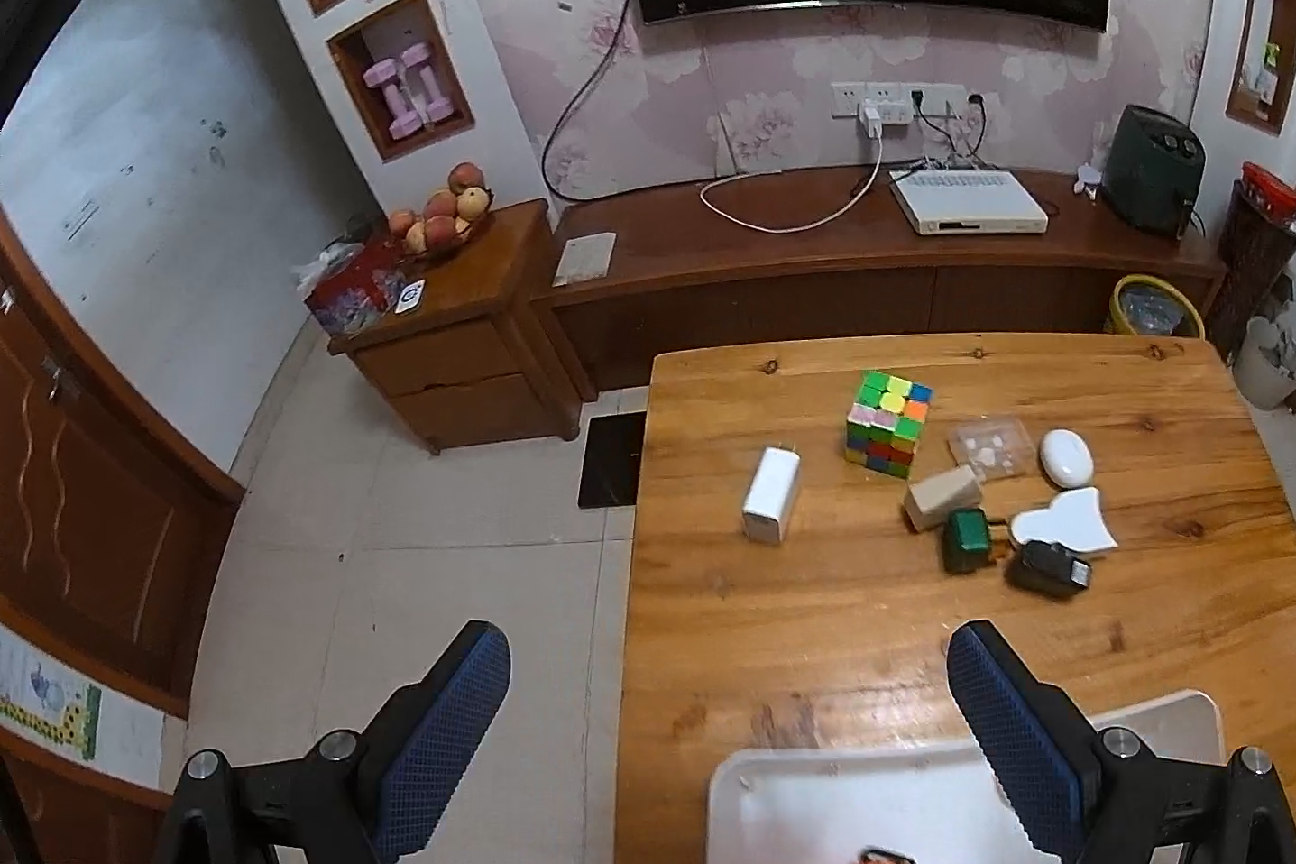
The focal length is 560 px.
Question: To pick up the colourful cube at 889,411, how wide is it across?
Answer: Roughly 2.1 inches.

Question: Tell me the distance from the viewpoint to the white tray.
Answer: Roughly 11.8 inches.

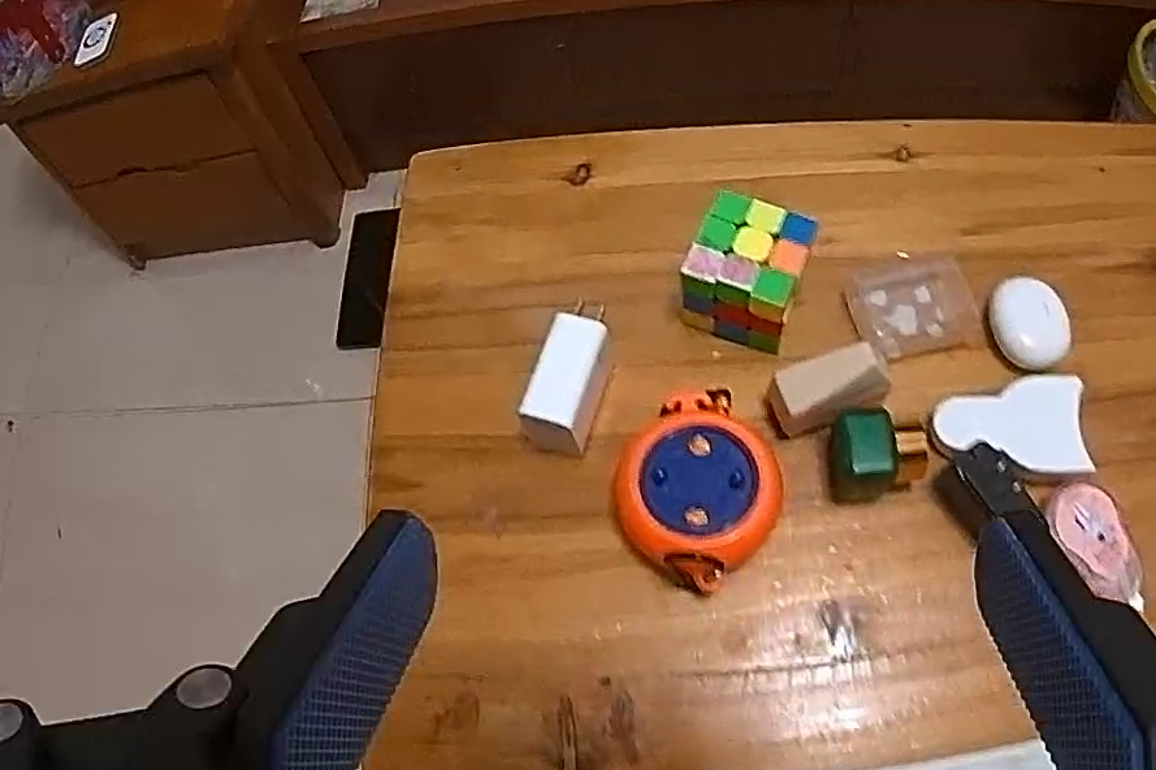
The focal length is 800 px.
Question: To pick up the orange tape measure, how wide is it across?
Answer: Roughly 2.9 inches.

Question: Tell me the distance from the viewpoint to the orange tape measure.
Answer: Roughly 13.8 inches.

